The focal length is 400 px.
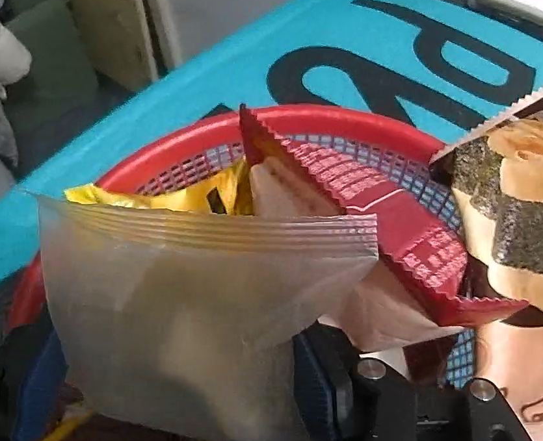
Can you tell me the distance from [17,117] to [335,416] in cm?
96.3

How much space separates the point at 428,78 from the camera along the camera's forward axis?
0.834 ft

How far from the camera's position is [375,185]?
104mm

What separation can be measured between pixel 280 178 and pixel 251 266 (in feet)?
0.098

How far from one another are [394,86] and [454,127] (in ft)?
0.164

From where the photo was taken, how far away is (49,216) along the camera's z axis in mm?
94

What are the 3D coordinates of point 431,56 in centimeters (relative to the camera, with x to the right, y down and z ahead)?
(12.7, -11.7, 26.9)

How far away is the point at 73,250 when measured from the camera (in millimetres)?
92

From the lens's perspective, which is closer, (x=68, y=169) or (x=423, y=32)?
(x=68, y=169)

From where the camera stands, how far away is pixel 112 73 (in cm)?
94.5

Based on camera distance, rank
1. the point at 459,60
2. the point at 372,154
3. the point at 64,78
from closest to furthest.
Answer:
the point at 372,154
the point at 459,60
the point at 64,78

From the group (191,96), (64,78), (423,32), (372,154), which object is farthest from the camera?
(64,78)

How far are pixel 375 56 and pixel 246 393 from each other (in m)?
0.254

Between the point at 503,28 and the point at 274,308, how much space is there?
362mm

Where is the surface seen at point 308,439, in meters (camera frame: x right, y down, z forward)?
(0.011, 0.052, 0.086)

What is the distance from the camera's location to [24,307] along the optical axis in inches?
4.22

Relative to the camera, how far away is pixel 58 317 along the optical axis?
0.090 meters

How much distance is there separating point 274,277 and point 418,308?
3.6 centimetres

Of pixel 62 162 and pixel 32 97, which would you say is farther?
pixel 32 97

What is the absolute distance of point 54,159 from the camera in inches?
8.24

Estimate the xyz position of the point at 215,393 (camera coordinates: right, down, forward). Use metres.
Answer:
(-0.011, 0.041, 0.088)

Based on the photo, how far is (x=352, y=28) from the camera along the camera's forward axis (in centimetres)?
29.0

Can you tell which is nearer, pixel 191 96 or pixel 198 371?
pixel 198 371
